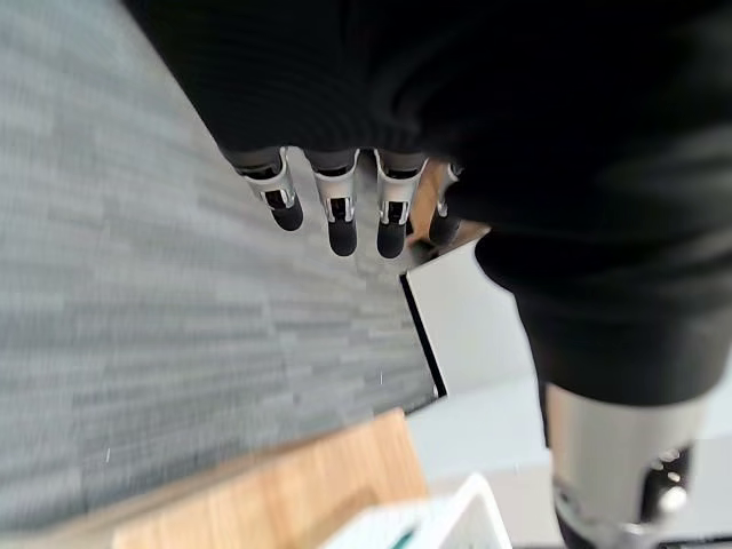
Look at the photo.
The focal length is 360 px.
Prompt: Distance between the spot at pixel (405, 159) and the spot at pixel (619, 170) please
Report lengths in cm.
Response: 7.3 cm

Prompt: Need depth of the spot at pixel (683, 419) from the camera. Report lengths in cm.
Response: 6.2 cm

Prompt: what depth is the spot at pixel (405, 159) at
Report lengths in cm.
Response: 11.2 cm

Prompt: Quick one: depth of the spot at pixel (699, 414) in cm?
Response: 6.3 cm

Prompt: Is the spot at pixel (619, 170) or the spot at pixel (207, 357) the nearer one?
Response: the spot at pixel (619, 170)

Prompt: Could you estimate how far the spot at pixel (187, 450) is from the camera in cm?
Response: 65.3 cm

